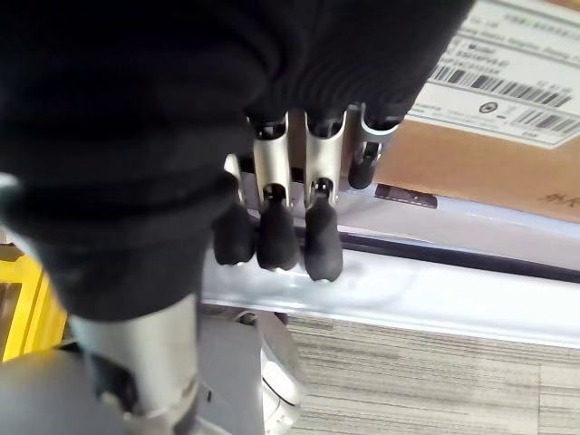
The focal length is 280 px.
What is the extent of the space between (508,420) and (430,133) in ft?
2.65

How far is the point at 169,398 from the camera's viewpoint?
0.07m

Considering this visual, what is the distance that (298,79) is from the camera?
0.07m

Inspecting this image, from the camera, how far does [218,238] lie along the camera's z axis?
0.356 ft

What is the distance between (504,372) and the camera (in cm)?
62.8

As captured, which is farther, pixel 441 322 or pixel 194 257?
pixel 441 322

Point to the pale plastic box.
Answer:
[435, 290]

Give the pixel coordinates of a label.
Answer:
(500, 97)

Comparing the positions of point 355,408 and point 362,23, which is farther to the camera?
point 355,408

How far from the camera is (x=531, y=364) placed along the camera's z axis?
637 mm

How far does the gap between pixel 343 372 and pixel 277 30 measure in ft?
2.13

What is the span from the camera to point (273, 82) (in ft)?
0.24

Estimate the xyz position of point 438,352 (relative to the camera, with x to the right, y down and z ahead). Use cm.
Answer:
(34.9, 26.2, 61.8)

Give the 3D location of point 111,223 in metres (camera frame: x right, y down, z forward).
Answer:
(-0.029, -0.001, 0.051)

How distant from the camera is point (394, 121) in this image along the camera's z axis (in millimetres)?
100

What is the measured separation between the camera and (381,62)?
68 millimetres

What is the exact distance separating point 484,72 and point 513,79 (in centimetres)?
1.0

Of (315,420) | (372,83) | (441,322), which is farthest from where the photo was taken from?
(315,420)
